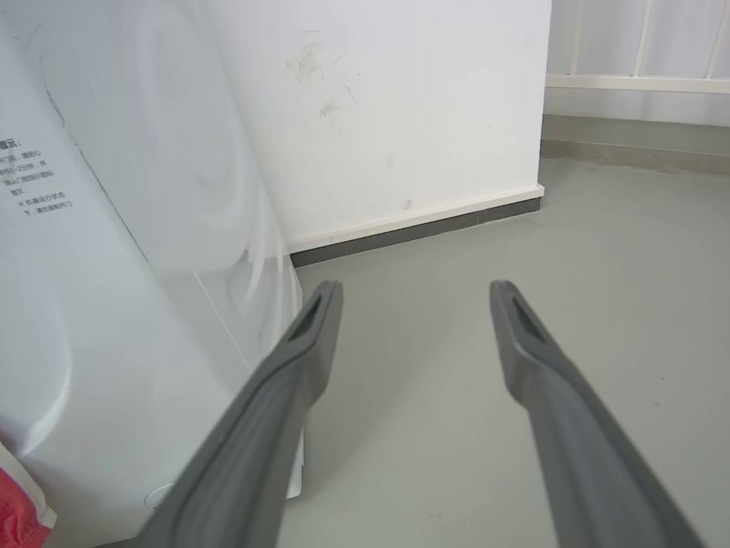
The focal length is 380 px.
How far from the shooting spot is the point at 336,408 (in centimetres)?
66.0

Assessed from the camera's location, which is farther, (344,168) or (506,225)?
(506,225)

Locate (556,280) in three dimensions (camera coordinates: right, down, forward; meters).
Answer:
(0.422, 0.014, 0.792)

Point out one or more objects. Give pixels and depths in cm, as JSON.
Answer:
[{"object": "white wall", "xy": [396, 114], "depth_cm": 83.0}, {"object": "printed sticker", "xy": [20, 180], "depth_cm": 24.5}]

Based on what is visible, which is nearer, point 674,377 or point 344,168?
point 674,377

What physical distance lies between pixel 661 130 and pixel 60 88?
1.57 m

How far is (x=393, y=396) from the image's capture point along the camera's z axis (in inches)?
25.66

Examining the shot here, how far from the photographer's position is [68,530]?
488mm

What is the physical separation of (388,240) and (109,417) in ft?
2.41

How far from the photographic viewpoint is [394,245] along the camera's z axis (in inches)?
40.01

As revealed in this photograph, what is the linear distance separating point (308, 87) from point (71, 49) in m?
0.59

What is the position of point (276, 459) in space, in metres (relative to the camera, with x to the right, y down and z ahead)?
(-0.016, 0.034, 0.071)

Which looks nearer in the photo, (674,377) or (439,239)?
(674,377)

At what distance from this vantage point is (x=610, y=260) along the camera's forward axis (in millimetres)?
804

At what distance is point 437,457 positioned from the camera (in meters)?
0.55

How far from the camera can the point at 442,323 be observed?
0.76 m

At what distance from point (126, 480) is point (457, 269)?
701 mm

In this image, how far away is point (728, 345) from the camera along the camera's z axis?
577mm
